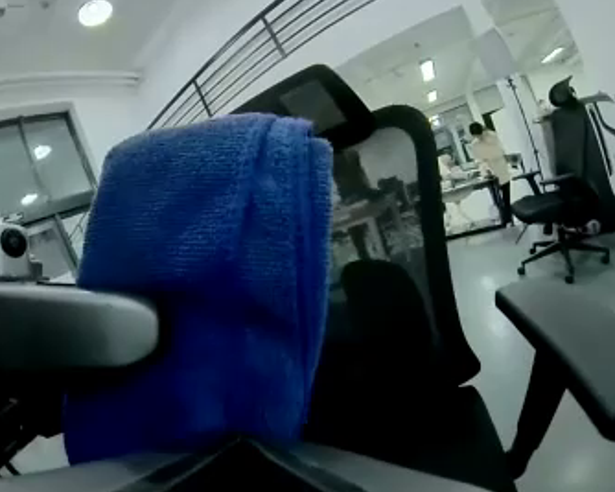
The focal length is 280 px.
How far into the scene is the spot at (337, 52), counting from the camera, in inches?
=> 126.3 inches
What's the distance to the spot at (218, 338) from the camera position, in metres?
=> 0.093 metres
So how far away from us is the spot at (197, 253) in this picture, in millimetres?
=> 90 millimetres
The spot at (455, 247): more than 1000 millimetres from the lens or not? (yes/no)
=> yes
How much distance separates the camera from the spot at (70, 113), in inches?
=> 145.5 inches
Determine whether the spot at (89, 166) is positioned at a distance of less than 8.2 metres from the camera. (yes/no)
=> yes
